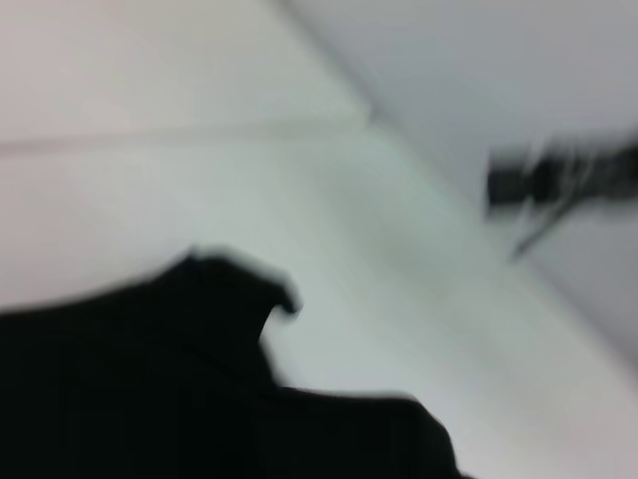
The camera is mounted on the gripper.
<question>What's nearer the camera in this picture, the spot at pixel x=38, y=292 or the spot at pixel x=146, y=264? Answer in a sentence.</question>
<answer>The spot at pixel x=38, y=292 and the spot at pixel x=146, y=264 differ in depth, and the closer of them is the spot at pixel x=38, y=292.</answer>
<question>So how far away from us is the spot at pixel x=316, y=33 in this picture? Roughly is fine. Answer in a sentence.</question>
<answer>Judging by eye, the spot at pixel x=316, y=33 is 27 inches from the camera.</answer>
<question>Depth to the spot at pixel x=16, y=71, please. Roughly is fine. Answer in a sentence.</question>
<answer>From where the picture was taken, the spot at pixel x=16, y=71 is about 14 inches away.</answer>
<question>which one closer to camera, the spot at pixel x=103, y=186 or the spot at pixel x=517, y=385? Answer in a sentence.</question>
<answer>Between the spot at pixel x=517, y=385 and the spot at pixel x=103, y=186, the nearer to the camera turns out to be the spot at pixel x=103, y=186.</answer>
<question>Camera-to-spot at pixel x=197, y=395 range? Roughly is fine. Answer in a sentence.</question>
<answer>Looking through the camera, the spot at pixel x=197, y=395 is about 11 inches away.</answer>
